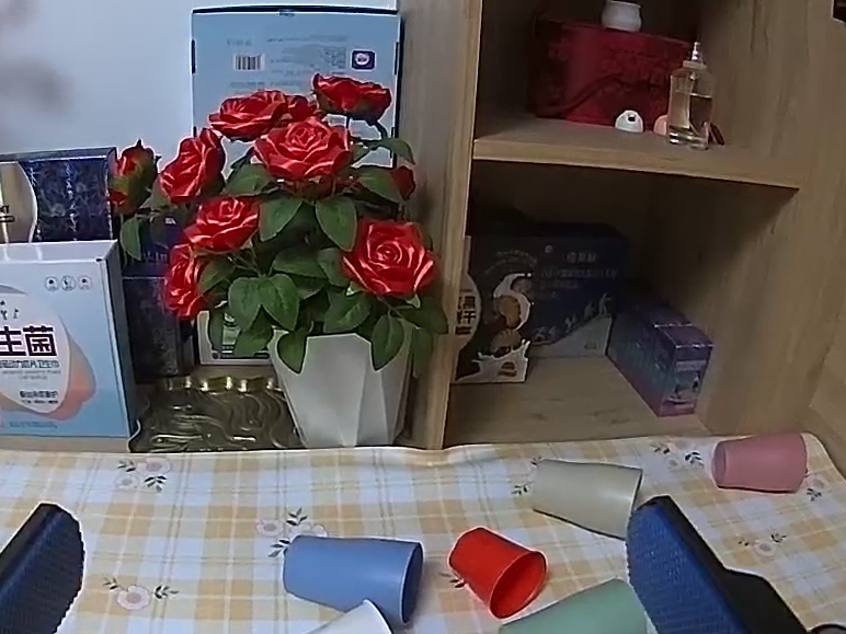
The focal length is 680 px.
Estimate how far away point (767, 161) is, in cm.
68.7
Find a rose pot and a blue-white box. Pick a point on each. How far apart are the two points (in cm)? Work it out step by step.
Rose pot: at (345, 402), depth ~ 72.0 cm
Blue-white box: at (16, 327), depth ~ 73.3 cm
Gap across the image ~ 39.8 cm
Depth gap = 73.3 - 72.0 = 1.3 cm
Straight-line distance = sqrt(gap across the image**2 + depth gap**2) = sqrt(39.8**2 + 1.3**2) = 39.8 cm
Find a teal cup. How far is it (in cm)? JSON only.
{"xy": [595, 629], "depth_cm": 44.9}
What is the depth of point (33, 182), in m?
0.779
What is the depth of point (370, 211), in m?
0.608
